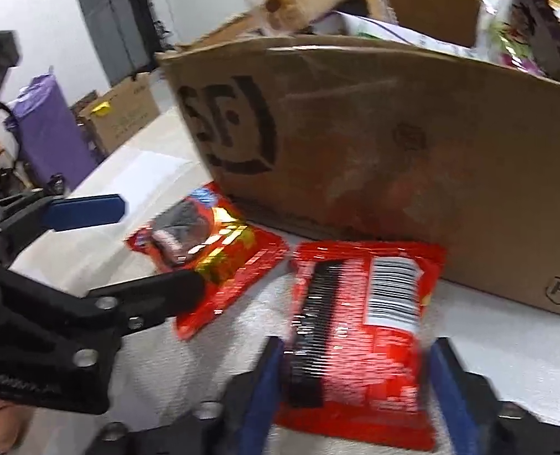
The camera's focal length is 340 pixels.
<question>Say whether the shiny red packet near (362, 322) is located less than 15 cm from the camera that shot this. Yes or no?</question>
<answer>yes</answer>
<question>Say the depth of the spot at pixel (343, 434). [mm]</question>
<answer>about 97 mm</answer>
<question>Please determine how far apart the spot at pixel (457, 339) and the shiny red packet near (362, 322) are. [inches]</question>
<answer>about 1.5 in</answer>
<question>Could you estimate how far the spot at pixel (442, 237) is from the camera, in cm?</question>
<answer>about 11.8 cm</answer>
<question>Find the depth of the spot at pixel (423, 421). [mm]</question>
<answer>about 89 mm</answer>
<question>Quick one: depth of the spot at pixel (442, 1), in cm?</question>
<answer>about 16.8 cm</answer>
